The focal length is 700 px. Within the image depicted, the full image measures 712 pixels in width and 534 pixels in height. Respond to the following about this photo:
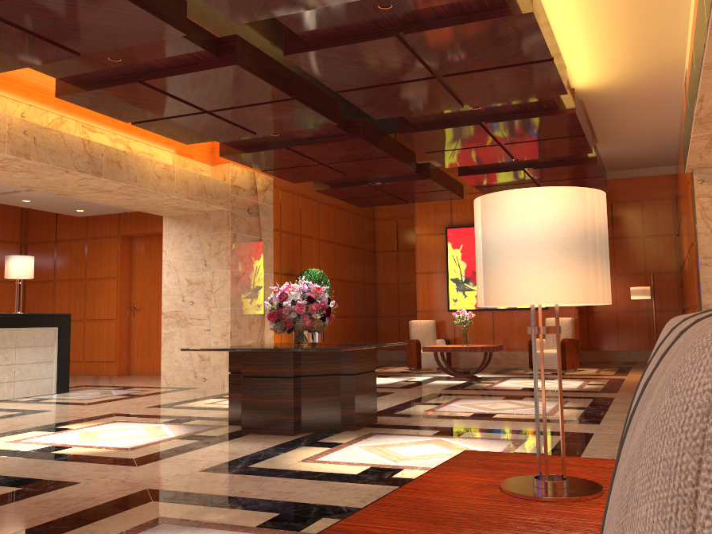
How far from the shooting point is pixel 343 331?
51.1 feet

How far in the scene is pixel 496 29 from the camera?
18.4 feet

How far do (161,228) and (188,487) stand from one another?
379 inches

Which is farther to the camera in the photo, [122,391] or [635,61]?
[122,391]

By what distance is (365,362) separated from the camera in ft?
21.4

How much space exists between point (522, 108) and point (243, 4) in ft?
13.2

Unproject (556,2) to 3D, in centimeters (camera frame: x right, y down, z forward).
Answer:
(206, -271, 712)

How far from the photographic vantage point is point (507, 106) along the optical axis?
7.97 metres

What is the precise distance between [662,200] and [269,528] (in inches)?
543

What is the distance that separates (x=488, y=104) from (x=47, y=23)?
4.38m

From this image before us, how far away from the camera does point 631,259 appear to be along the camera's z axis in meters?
15.1

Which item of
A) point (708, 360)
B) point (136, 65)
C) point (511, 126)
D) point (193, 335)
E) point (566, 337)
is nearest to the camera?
point (708, 360)

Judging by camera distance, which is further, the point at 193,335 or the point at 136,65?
the point at 193,335

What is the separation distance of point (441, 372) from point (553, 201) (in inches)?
454

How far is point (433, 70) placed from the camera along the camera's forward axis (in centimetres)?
661

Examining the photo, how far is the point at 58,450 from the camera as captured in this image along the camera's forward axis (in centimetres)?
562

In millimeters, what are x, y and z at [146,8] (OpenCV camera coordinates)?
(-1558, -1926, 5236)

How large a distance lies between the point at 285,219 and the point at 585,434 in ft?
28.0

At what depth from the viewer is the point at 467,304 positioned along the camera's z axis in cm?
1423

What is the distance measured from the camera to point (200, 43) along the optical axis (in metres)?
6.16

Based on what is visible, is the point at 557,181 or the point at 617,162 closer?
the point at 557,181

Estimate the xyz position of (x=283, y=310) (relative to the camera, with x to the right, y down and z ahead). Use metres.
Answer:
(-0.67, 0.41, 6.59)

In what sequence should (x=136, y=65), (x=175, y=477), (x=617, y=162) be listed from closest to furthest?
(x=175, y=477) → (x=136, y=65) → (x=617, y=162)
